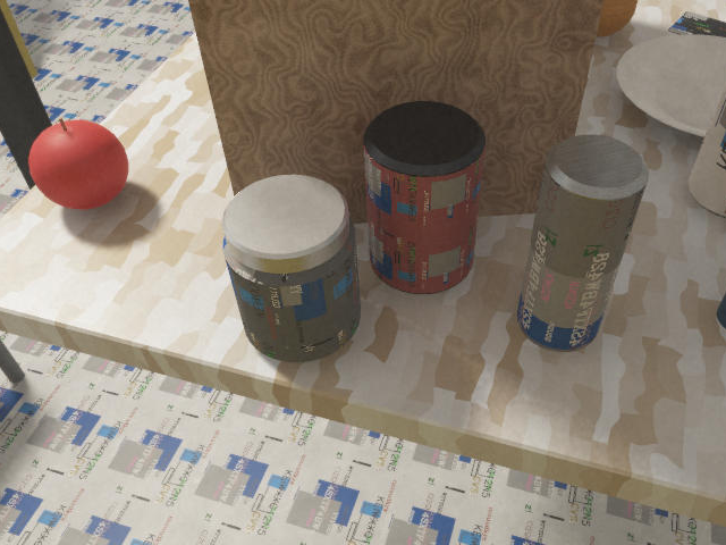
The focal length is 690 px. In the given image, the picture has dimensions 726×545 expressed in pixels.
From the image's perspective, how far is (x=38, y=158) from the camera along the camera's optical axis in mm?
505

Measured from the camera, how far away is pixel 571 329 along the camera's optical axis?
41.0 centimetres

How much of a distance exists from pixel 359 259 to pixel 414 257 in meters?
0.067

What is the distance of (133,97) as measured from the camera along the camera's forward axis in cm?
65.3

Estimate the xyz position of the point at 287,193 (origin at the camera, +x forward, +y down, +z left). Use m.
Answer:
(0.400, -0.045, 0.043)

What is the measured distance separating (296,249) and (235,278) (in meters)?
0.048

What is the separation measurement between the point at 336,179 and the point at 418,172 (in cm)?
11.2

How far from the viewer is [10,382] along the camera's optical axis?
4.426 ft

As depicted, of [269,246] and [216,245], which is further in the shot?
[216,245]

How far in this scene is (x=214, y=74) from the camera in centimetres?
42.8

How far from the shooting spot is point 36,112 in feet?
4.870

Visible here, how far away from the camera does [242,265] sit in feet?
1.263

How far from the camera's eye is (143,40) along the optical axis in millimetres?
2246

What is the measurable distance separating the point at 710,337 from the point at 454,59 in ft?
0.796

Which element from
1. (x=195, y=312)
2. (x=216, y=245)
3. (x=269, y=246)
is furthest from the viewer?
(x=216, y=245)

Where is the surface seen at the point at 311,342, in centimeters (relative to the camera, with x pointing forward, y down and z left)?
(41.6, 4.2, 3.1)

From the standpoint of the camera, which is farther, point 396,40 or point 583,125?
point 583,125

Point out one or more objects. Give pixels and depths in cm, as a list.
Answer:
- jar [293,267]: 37.2 cm
